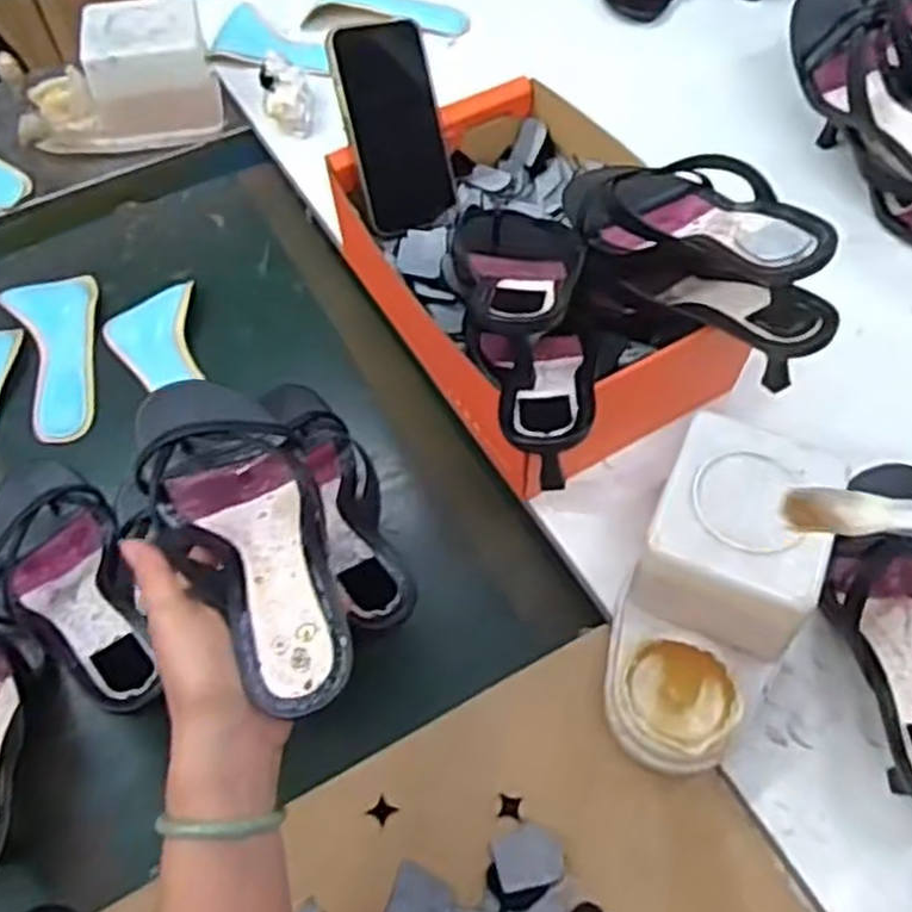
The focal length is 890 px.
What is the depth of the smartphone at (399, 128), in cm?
69.4
